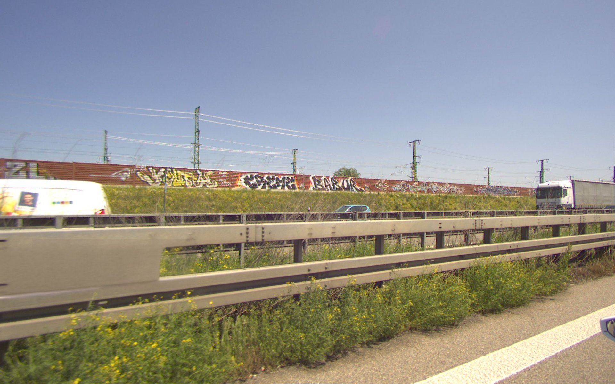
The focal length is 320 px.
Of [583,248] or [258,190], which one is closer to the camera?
[583,248]

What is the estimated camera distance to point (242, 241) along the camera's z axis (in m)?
3.44

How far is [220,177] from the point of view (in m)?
37.1

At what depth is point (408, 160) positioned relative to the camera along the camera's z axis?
219ft

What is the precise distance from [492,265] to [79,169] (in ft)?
118

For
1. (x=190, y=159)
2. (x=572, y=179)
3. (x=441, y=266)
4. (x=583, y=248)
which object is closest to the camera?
(x=441, y=266)

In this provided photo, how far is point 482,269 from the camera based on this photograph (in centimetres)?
446

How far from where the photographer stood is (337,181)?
45525 millimetres

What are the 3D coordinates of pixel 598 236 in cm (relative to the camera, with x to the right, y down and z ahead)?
(693, 97, 758)

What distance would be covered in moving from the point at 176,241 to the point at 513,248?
18.5ft

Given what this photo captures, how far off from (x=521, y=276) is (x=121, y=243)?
5107 millimetres

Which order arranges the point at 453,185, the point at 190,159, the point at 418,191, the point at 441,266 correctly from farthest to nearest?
the point at 453,185, the point at 418,191, the point at 190,159, the point at 441,266

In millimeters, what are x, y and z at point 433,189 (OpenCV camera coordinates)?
(21125, -725, 53674)

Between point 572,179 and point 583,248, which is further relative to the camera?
point 572,179

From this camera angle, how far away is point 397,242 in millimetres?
6791

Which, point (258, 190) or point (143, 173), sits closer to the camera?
point (143, 173)

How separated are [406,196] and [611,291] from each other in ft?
145

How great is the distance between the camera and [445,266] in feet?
15.1

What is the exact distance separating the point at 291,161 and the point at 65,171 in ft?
175

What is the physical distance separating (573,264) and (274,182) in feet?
117

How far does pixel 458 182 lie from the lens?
59.7 m

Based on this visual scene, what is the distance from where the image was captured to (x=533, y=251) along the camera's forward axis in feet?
18.1

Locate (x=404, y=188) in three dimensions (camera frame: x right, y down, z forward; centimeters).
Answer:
(1520, -83, 5057)
